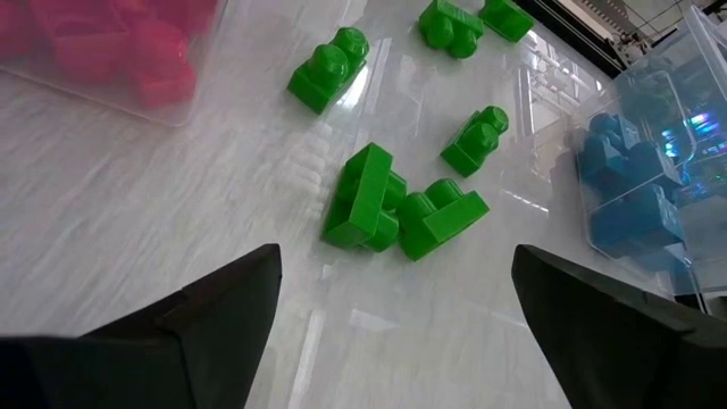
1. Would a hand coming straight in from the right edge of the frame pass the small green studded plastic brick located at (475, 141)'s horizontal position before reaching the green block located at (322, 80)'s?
yes
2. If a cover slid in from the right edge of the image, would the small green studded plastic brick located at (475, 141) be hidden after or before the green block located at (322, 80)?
before
